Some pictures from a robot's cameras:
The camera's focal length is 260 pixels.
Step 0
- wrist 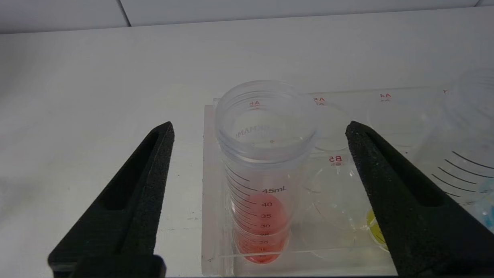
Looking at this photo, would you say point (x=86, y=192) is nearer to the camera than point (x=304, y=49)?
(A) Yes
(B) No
A
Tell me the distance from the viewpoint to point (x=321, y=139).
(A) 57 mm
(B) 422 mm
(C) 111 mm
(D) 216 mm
D
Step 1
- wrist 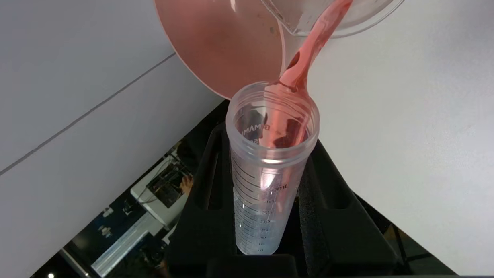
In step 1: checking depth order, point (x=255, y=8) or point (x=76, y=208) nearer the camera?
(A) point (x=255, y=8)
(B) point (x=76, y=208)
A
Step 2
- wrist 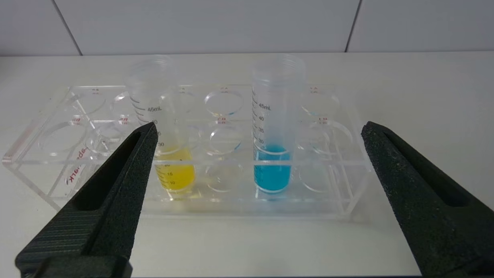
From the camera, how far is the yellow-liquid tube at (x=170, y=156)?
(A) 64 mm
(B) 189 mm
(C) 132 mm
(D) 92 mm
B
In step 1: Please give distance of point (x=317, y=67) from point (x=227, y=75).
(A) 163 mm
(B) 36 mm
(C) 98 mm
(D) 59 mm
C
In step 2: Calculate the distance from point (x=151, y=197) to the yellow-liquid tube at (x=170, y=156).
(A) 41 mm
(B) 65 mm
B
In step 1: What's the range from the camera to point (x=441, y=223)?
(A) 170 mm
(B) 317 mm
B
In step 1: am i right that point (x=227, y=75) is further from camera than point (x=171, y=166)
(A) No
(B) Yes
A
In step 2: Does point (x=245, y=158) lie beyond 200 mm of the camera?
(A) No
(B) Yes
B
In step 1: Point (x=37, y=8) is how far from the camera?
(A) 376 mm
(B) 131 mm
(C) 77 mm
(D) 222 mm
D
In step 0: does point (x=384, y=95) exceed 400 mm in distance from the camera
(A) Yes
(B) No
B
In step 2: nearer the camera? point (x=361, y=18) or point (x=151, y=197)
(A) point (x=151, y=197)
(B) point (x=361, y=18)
A
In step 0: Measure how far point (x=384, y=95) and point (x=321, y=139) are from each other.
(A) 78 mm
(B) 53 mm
A
